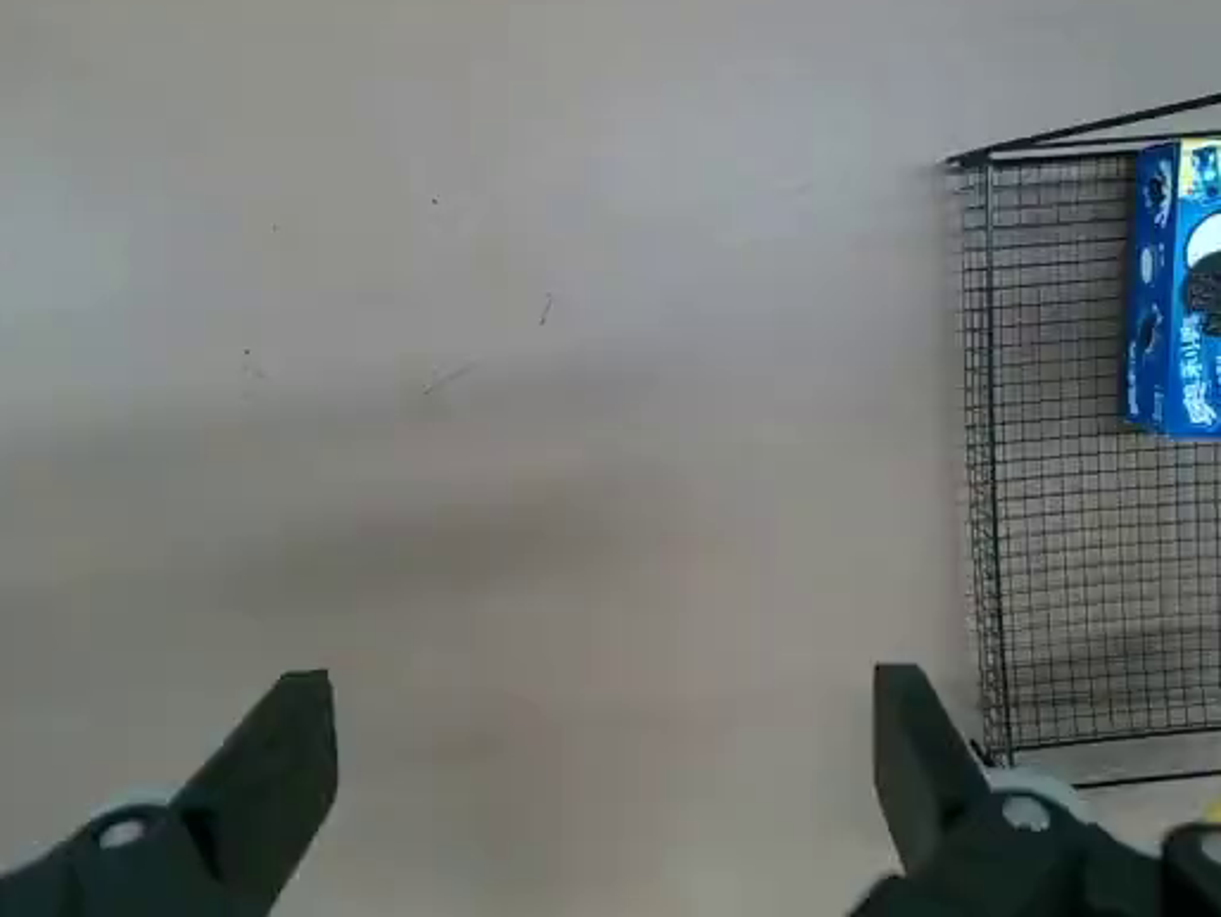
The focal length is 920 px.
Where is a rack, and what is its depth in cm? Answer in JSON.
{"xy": [1103, 690], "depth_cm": 61.4}
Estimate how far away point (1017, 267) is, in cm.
58.6
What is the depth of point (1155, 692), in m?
0.615
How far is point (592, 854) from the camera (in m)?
0.623
